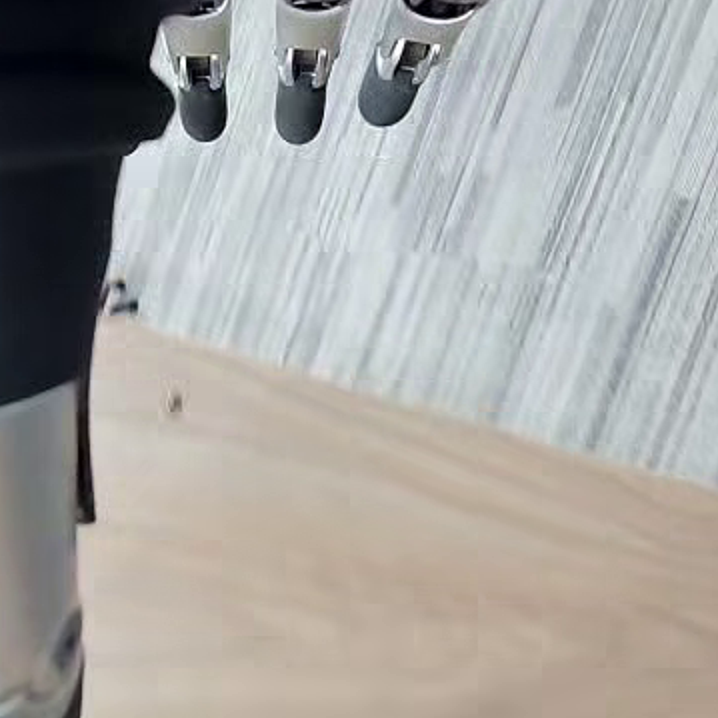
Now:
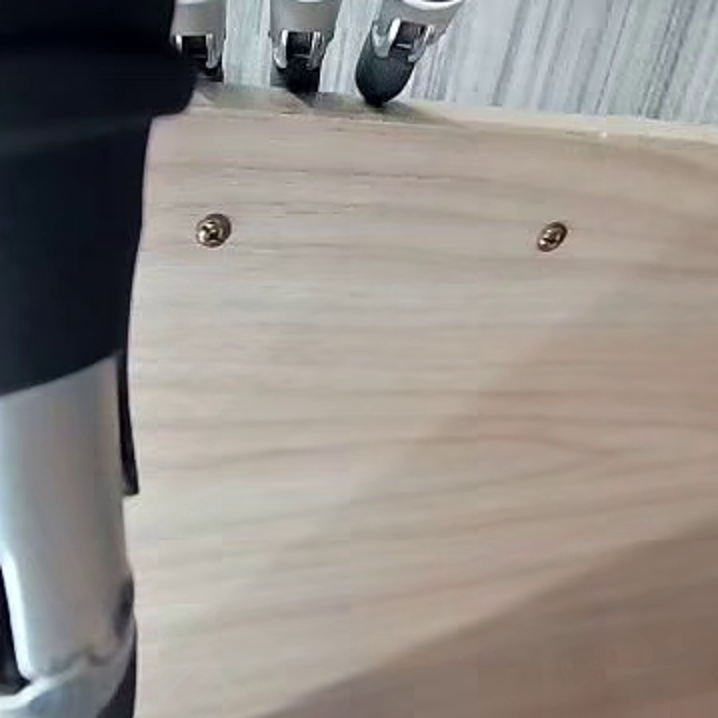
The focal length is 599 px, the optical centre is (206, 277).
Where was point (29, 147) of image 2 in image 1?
on the gripper
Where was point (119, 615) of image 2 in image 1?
on the gripper
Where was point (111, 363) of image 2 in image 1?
on the gripper
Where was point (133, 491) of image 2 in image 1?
on the gripper
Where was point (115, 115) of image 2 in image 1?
on the gripper
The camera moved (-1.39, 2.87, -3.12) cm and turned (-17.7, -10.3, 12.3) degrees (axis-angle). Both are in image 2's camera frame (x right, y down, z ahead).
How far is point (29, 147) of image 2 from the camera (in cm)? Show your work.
Match in image 1: it moves with the camera, so can't triangulate
Depth: about 6.6 cm
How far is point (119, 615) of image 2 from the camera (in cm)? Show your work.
Match in image 1: it moves with the camera, so can't triangulate
Depth: about 9.4 cm
